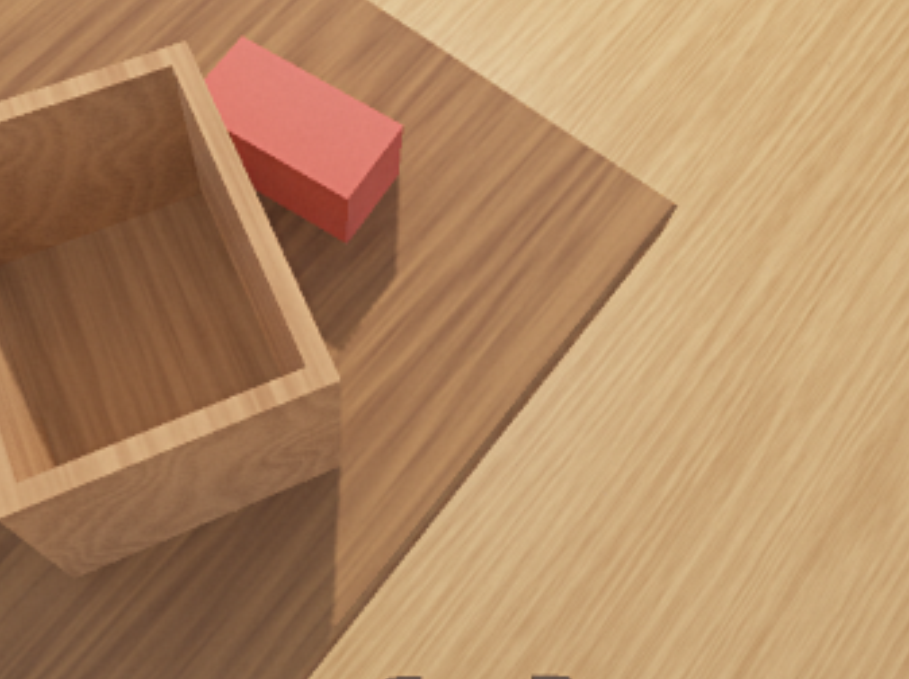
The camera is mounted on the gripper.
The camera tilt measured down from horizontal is 67 degrees.
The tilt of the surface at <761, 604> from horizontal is 0 degrees.
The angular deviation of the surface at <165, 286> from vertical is 90 degrees.
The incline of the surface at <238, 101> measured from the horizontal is 0 degrees.
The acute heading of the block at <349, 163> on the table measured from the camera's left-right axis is 31 degrees.
